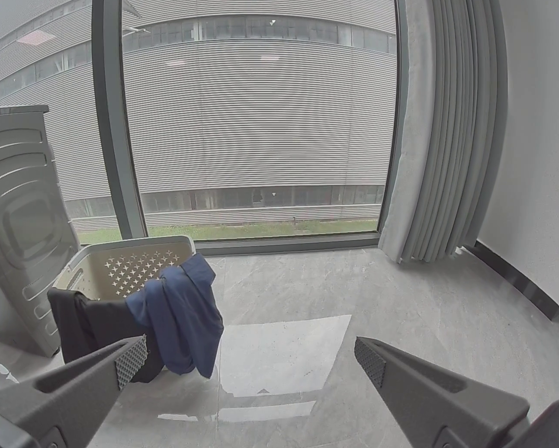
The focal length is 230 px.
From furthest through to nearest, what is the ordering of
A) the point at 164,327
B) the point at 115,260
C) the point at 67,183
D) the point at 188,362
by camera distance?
1. the point at 67,183
2. the point at 115,260
3. the point at 188,362
4. the point at 164,327

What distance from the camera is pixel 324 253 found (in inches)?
49.86

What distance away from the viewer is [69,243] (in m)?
0.637

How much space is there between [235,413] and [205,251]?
827 mm

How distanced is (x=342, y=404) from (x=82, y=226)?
1523 millimetres

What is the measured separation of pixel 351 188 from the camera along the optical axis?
1280 mm

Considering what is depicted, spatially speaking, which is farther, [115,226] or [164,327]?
[115,226]

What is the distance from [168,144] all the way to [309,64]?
0.794 metres

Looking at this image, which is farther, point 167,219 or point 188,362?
point 167,219

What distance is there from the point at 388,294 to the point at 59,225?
4.543 ft

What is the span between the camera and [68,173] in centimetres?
88.6

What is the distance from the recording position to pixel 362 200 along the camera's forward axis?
52.10 inches

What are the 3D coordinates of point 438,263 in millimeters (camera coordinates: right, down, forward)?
(941, 226, 1194)

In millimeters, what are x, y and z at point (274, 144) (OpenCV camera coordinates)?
(-21, -399, 1092)

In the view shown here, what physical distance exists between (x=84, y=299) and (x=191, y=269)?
0.274 meters

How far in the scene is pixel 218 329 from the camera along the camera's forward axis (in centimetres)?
50.5

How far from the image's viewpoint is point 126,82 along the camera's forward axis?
0.810 m

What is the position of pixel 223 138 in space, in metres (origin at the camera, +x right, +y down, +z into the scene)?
(-0.263, -0.417, 1.032)

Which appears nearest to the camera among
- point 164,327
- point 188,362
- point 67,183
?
point 164,327

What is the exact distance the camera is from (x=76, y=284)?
0.471 metres

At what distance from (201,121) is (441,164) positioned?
1173mm

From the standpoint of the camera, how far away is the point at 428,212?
3.467ft

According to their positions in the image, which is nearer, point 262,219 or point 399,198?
point 399,198
